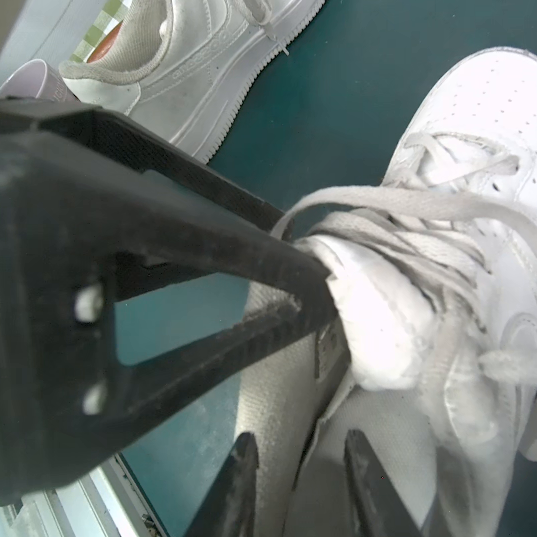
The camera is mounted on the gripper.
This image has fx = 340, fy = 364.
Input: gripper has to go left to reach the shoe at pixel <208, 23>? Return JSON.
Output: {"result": true}
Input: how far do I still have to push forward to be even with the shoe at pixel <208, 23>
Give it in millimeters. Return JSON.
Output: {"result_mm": 248}
